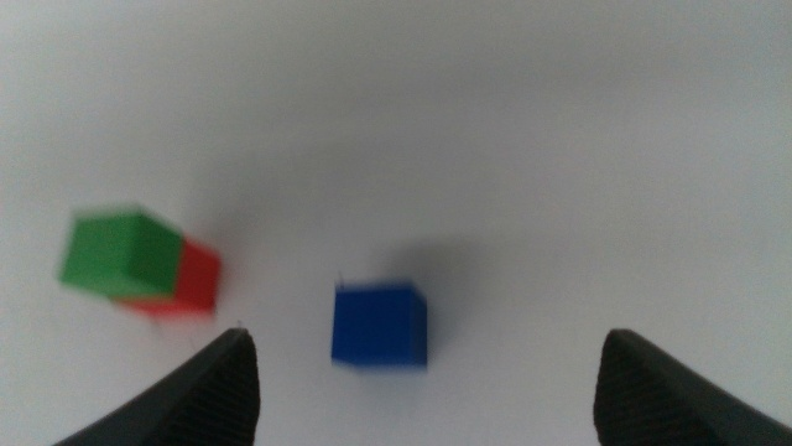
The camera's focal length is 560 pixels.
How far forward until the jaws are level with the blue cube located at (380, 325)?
about 19.1cm
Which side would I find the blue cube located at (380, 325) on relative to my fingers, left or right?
left
